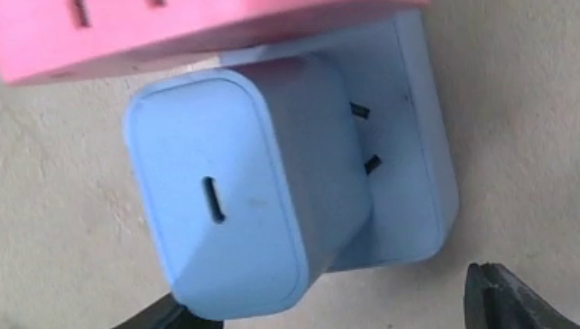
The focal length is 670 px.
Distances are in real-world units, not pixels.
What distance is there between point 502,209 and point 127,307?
0.400 feet

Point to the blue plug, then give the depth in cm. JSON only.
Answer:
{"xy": [250, 197], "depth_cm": 11.3}

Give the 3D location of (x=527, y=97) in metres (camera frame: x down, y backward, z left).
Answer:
(-0.016, -0.155, -0.057)

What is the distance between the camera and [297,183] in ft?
0.37

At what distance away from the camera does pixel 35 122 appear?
0.22 meters

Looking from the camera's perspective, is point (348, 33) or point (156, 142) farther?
point (348, 33)

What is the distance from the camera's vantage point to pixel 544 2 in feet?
0.49

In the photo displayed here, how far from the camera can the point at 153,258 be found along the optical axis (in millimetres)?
210

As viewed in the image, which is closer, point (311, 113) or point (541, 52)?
point (311, 113)

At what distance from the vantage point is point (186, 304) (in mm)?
120

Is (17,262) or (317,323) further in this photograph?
(17,262)

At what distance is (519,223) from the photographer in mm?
162

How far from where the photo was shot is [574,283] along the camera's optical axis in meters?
0.16

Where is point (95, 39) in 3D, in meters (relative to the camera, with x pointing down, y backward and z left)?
(-0.017, -0.097, 0.026)

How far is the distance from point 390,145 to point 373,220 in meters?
0.02

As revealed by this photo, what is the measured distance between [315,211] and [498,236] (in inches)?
2.66

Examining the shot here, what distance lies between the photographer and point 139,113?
0.12m

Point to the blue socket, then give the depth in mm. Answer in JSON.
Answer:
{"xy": [413, 173], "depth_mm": 143}
